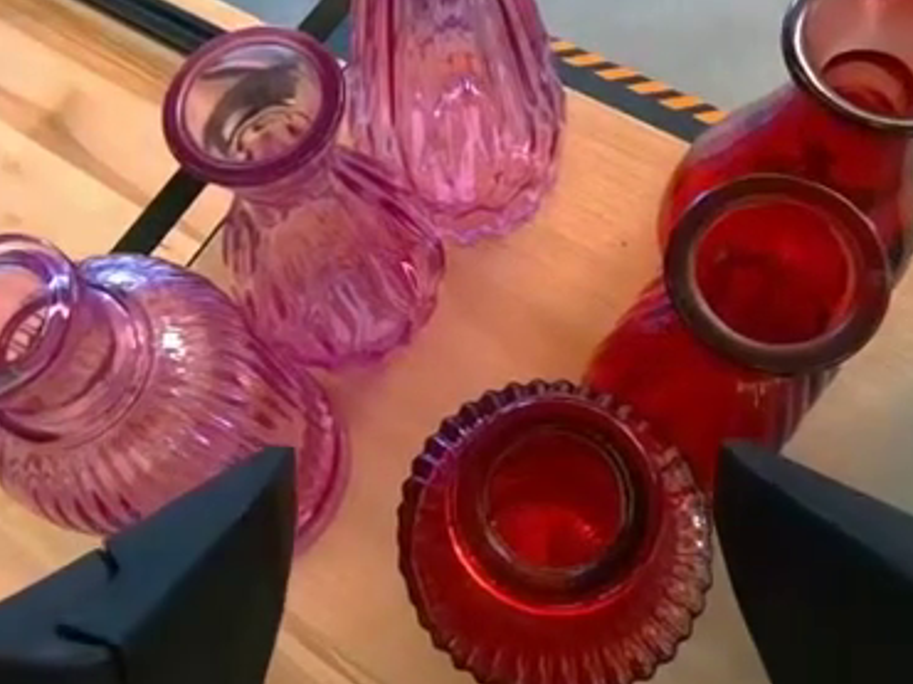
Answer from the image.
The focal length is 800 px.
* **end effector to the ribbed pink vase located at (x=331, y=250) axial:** 3.9 inches
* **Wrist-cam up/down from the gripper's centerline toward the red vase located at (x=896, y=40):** up
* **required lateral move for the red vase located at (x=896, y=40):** right
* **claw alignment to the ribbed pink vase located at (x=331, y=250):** left by 1.4 inches and up by 0.2 inches
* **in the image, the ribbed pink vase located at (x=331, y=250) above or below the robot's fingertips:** above
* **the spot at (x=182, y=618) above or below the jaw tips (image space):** below
